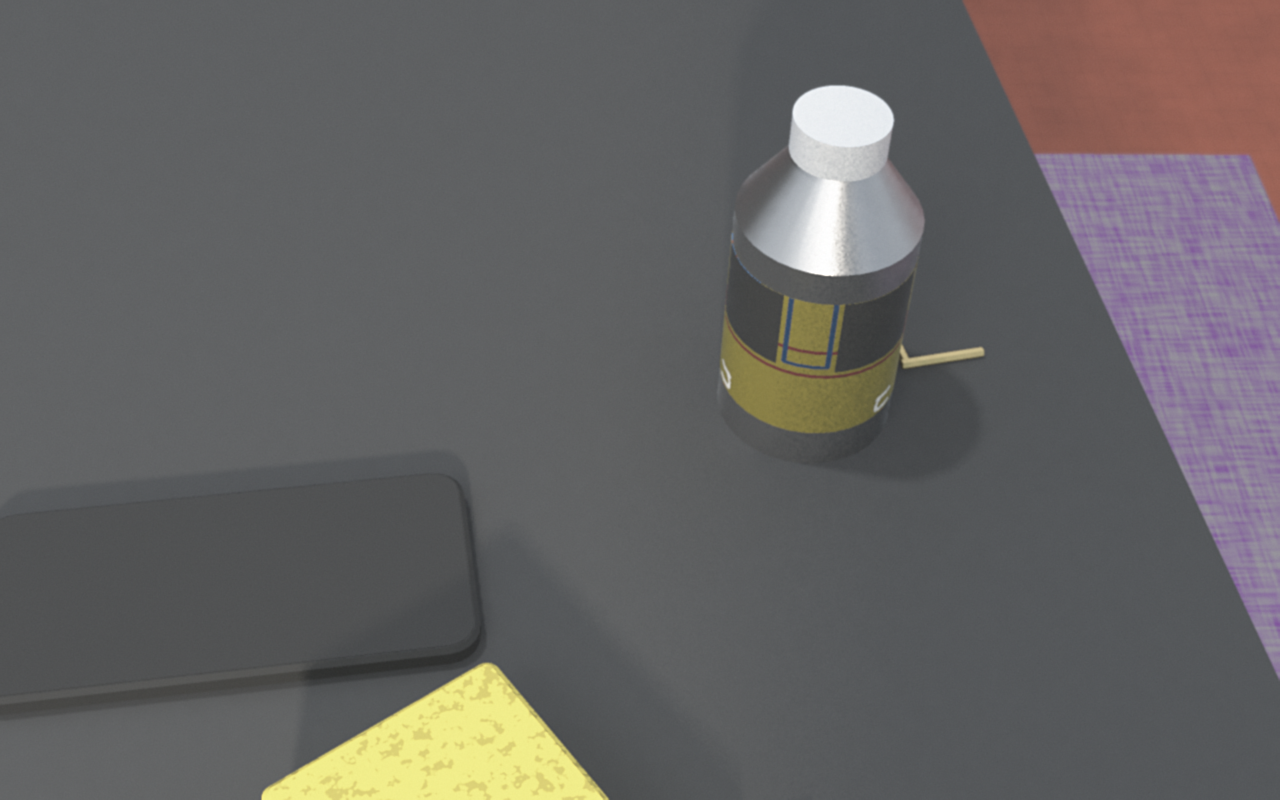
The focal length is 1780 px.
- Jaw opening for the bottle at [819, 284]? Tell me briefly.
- 58mm
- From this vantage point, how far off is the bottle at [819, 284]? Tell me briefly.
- Maybe 541mm.
